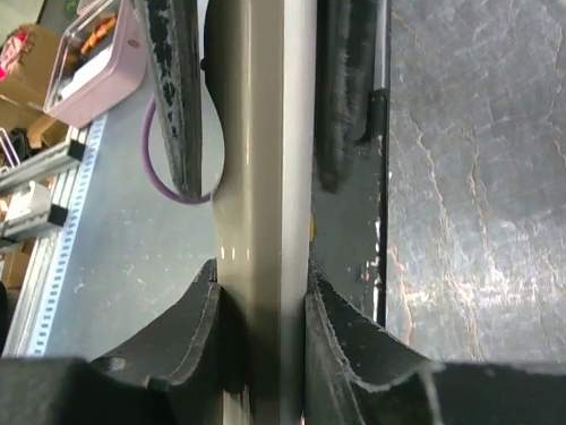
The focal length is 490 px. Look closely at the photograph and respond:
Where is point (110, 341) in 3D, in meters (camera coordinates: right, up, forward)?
(-0.191, -0.143, 0.535)

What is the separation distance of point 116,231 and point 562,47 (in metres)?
0.503

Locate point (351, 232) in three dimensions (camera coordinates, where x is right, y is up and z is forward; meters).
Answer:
(0.054, -0.016, 0.388)

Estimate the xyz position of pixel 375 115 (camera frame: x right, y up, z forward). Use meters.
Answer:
(0.078, 0.083, 0.417)

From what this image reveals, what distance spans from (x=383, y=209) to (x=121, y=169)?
40.9cm

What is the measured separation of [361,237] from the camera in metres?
0.381

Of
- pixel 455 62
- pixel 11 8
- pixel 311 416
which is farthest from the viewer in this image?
pixel 11 8

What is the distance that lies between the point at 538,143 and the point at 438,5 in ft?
0.538

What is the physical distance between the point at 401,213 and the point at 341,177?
27.5 centimetres

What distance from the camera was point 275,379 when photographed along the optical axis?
4.51 inches

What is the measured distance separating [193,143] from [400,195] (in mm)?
298

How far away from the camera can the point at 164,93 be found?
0.091 metres

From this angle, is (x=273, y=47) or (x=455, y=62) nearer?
(x=273, y=47)

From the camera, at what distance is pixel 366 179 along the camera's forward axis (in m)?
0.398

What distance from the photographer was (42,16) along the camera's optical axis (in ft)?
13.575

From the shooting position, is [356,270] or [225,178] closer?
[225,178]

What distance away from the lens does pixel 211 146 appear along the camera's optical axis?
0.103m

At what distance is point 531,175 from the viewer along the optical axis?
0.319 meters

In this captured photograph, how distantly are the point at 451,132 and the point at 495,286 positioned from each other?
0.120 meters

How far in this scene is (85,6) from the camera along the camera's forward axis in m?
0.864

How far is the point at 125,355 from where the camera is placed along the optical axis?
76 millimetres

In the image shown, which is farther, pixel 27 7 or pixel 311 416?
pixel 27 7

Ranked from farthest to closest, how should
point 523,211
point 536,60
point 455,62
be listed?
point 455,62, point 536,60, point 523,211
